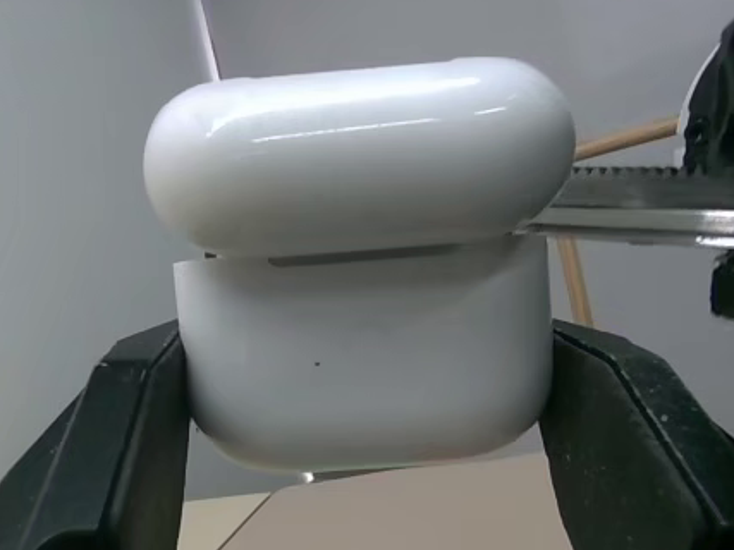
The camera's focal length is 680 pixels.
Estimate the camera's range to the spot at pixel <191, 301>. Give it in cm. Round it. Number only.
8
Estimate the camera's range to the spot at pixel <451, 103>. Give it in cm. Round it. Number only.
7
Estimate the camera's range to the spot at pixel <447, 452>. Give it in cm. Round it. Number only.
9
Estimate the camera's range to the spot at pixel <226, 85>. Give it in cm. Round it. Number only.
8
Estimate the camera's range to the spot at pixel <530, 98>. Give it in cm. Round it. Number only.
7
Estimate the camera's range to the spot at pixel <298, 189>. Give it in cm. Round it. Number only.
7
